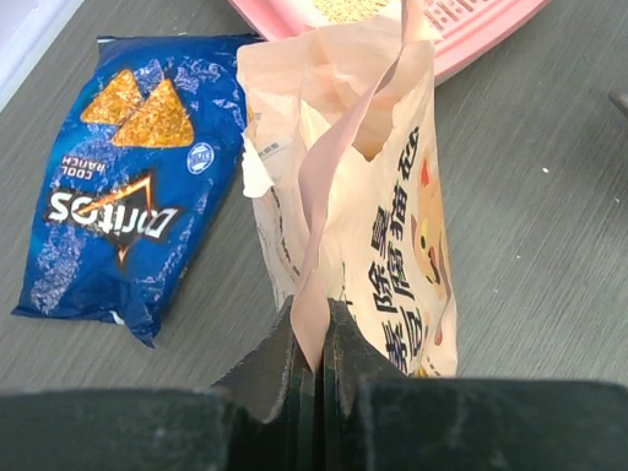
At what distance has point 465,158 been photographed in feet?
1.40

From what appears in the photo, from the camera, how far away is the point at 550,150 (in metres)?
0.41

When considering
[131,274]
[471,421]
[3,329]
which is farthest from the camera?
[3,329]

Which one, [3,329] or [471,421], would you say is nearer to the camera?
[471,421]

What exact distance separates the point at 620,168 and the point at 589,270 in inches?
3.66

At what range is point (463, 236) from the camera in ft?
1.35

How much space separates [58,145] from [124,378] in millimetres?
219

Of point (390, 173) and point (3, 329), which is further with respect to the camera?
point (3, 329)

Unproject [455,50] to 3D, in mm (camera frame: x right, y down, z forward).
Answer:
(105, -137, 357)

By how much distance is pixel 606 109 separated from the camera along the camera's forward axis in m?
0.41

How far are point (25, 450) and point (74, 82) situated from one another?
567 millimetres

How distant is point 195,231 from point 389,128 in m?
0.25

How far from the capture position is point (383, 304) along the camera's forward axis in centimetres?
19.7

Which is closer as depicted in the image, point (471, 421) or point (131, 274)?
point (471, 421)

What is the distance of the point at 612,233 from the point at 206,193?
34.2cm

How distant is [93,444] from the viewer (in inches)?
1.26

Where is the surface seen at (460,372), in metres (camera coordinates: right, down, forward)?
(0.120, 0.112, 0.386)

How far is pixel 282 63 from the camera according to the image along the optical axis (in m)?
0.21

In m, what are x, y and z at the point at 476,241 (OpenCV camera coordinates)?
(0.139, 0.005, 0.408)

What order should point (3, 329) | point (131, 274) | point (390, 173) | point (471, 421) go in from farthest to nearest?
point (3, 329) > point (131, 274) > point (390, 173) > point (471, 421)

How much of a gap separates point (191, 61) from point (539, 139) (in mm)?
319

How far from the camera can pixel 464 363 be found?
38.7cm

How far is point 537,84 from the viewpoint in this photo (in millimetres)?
429
